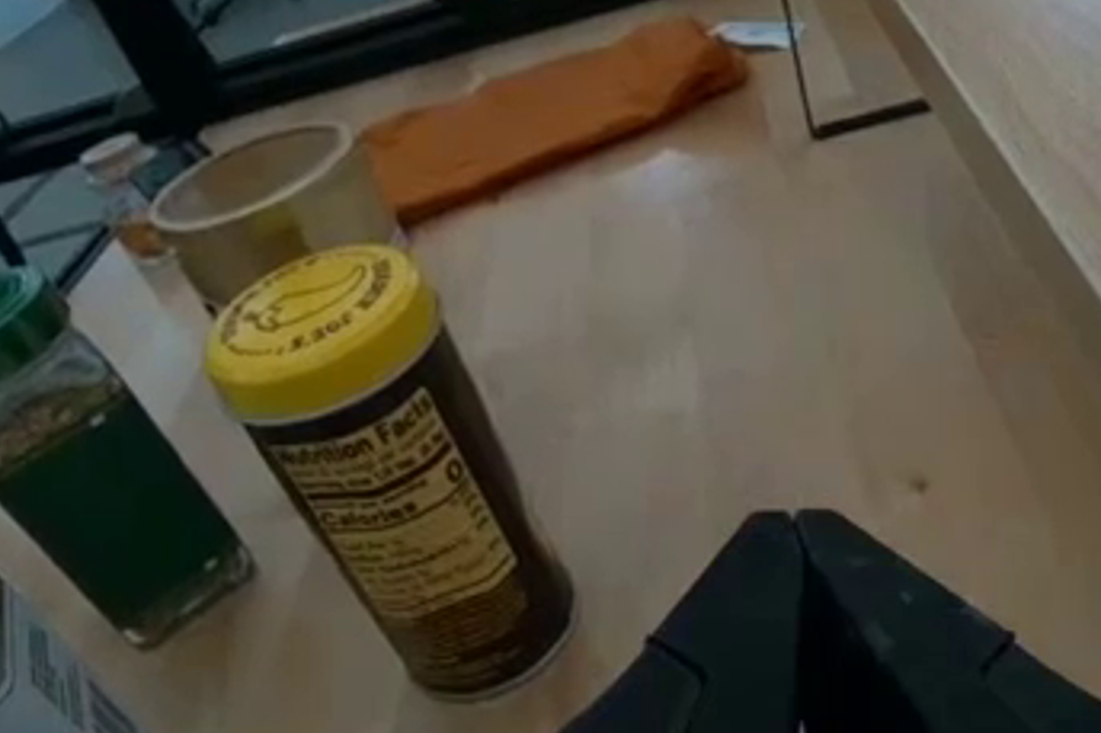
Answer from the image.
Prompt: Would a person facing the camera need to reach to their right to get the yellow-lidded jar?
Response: yes

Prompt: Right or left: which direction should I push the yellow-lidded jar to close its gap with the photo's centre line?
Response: right

